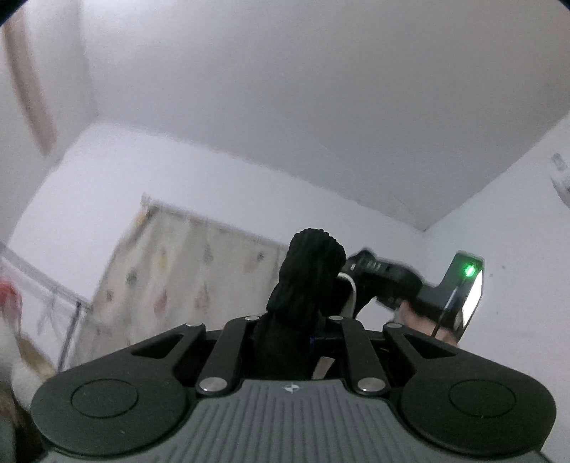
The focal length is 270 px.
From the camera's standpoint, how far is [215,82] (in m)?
1.318

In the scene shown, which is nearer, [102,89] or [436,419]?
[436,419]

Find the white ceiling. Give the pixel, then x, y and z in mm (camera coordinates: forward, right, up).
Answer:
(285, 89), at (1278, -36, 821)

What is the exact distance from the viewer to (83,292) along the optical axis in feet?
3.715

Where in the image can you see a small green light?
(469, 271)

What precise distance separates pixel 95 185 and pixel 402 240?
87.12 inches

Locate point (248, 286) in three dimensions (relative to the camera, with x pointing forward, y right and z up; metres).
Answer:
(1.469, -0.247, -0.255)

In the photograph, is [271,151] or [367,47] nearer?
[367,47]

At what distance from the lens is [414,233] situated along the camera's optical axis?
1.887 meters

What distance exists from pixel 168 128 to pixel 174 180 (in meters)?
0.479

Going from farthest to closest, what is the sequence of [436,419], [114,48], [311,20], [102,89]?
[102,89] → [114,48] → [311,20] → [436,419]

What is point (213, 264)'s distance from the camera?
1.463m

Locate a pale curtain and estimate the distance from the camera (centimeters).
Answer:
(185,281), 137.0 centimeters

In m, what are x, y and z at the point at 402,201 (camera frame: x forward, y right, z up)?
(1.762, 0.780, 0.280)

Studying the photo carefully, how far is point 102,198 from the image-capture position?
139.8cm

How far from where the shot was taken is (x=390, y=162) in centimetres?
150.3

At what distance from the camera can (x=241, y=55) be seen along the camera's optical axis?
1133 mm

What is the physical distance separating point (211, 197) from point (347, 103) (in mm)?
992

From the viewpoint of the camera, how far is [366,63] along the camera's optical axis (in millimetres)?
1014

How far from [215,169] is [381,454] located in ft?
6.030
